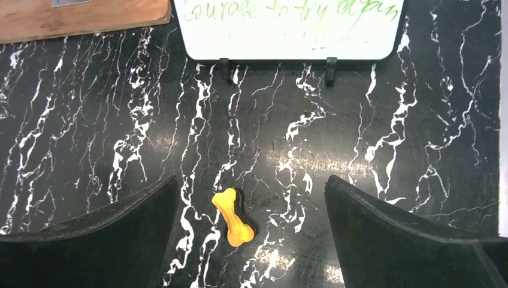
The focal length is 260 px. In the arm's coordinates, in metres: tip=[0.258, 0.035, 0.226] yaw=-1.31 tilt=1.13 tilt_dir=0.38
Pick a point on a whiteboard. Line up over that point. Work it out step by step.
Whiteboard: at (240, 29)
Going straight down, the gripper lands at: (286, 195)
Offset right in the image ≈ -0.046 m
Offset up in the image ≈ 0.222 m
Image right, in the arm's axes = (cos(yaw), sin(yaw)) = (cos(-1.31), sin(-1.31)) = (0.258, -0.966)
Image up, in the arm's axes = (-sin(yaw), cos(yaw)) = (0.966, 0.258)
Move = offset right × image right + offset up × image up = -0.046 × (0.258, -0.966) + 0.222 × (0.966, 0.258) = (0.203, 0.102) m
New position = tip + move = (0.258, 0.035) + (0.203, 0.102) = (0.461, 0.137) m
Length of the move = √(0.203² + 0.102²) = 0.227 m
Lined up before moving (within 0.02 m)? 0.227 ≥ 0.02, so no
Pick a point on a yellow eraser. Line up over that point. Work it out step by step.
Yellow eraser: at (240, 231)
Going straight down, the gripper lands at: (286, 195)
Offset right in the image ≈ -0.057 m
Offset up in the image ≈ -0.045 m
Image right, in the arm's axes = (cos(yaw), sin(yaw)) = (cos(-1.31), sin(-1.31)) = (0.258, -0.966)
Image up, in the arm's axes = (-sin(yaw), cos(yaw)) = (0.966, 0.258)
Move = offset right × image right + offset up × image up = -0.057 × (0.258, -0.966) + (-0.045) × (0.966, 0.258) = (-0.058, 0.043) m
New position = tip + move = (0.258, 0.035) + (-0.058, 0.043) = (0.200, 0.078) m
Length of the move = √((-0.058)² + 0.043²) = 0.072 m
Lined up before moving (within 0.02 m)? 0.072 ≥ 0.02, so no
